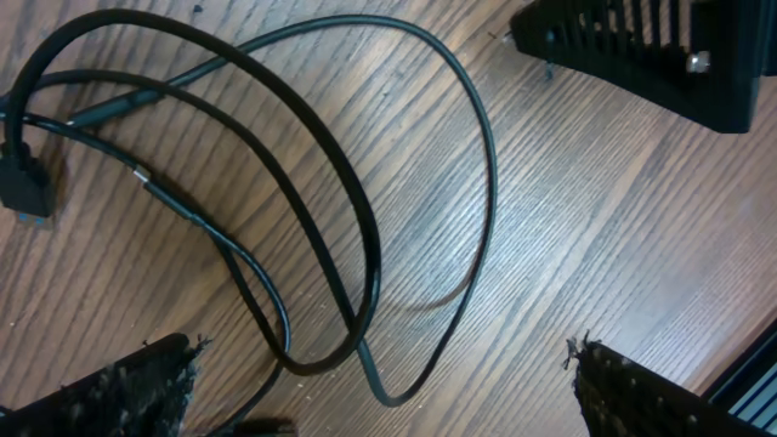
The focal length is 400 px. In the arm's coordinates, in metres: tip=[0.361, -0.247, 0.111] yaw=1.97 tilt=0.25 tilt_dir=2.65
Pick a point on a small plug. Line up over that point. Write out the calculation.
Small plug: at (24, 193)
Where the gripper would land: (343, 218)
Offset right in the image ≈ -0.134 m
Offset up in the image ≈ 0.021 m
Image right, in the arm's axes = (cos(yaw), sin(yaw)) = (cos(1.97), sin(1.97)) = (-0.389, 0.921)
Image up, in the arm's axes = (-sin(yaw), cos(yaw)) = (-0.921, -0.389)
Move = offset right · image right + offset up · image up = -0.134 · (-0.389, 0.921) + 0.021 · (-0.921, -0.389) = (0.033, -0.132) m
New position = tip + move = (0.361, -0.247) + (0.033, -0.132) = (0.394, -0.379) m
Length of the move = √(0.033² + (-0.132)²) = 0.136 m
Lined up already (within 0.02 m)? 0.136 ≥ 0.02, so no
